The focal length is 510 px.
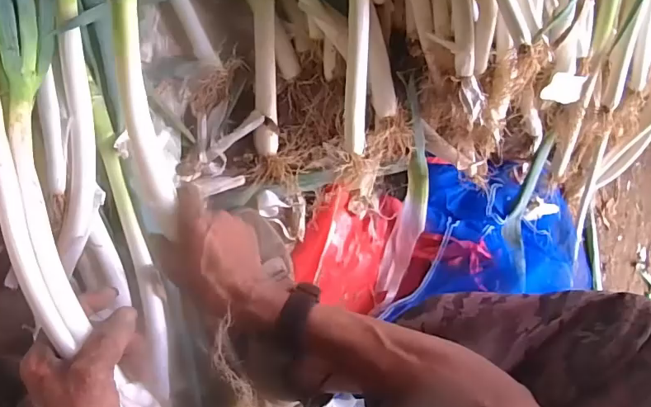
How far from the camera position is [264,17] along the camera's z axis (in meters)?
0.630

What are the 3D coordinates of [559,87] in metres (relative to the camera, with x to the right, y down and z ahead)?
(0.325, -0.147, 0.620)

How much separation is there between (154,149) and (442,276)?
0.471 m

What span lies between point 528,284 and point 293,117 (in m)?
0.438

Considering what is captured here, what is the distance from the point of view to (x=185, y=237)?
433 millimetres

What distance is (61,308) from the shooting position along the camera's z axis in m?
0.304

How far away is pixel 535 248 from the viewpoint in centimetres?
80.2

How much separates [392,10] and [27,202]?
487mm

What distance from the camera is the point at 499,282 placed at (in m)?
0.741

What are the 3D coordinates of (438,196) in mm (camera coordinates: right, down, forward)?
(168, -9, 736)

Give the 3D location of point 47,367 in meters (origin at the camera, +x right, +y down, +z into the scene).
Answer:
(-0.175, 0.111, 0.282)

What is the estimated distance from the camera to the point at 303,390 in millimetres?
589

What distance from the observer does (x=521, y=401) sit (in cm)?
34.3

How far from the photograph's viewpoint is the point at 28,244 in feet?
1.012

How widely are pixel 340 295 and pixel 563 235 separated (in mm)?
502

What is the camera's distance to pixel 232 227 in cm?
44.9
